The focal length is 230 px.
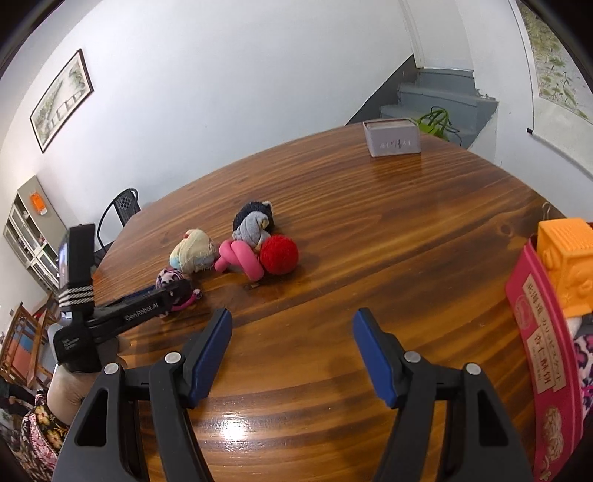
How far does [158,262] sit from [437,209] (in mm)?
448

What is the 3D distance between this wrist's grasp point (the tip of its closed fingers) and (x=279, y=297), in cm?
9.4

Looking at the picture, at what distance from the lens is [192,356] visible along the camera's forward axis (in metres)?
0.078

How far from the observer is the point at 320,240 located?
0.266 m

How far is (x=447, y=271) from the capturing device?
0.177 m

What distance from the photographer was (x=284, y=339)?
0.609ft

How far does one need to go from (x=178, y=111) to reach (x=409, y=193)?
1.894 m

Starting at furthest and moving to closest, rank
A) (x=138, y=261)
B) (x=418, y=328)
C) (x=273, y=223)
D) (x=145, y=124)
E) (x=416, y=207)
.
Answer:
1. (x=145, y=124)
2. (x=138, y=261)
3. (x=273, y=223)
4. (x=416, y=207)
5. (x=418, y=328)

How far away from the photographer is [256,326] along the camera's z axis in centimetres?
20.4

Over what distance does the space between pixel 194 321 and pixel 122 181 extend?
2290 millimetres

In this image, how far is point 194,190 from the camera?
59.8cm

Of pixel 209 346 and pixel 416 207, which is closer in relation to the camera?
pixel 209 346

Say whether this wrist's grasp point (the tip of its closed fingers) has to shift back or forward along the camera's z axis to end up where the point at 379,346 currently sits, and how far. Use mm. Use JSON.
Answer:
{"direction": "back", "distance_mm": 47}

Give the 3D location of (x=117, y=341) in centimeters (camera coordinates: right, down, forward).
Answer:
(-16.0, 8.1, 15.1)

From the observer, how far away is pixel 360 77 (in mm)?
1348

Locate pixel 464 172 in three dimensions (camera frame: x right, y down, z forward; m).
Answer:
(0.288, -0.134, 0.280)

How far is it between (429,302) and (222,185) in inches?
20.44

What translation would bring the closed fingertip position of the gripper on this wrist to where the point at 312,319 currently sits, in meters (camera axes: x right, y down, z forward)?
(0.017, 0.021, 0.063)

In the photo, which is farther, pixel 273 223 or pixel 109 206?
pixel 109 206

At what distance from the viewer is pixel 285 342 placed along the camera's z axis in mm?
183

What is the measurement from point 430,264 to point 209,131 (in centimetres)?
188.1

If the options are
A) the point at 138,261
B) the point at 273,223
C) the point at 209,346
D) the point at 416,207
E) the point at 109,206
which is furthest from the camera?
the point at 109,206

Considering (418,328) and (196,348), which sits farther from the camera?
(418,328)

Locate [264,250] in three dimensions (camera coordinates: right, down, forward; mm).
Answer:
(-27, -3, 224)

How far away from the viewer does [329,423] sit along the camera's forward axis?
0.402ft

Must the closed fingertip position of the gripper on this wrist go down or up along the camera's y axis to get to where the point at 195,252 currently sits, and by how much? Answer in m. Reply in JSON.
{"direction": "up", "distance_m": 0.037}

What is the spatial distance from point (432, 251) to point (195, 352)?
0.729 ft
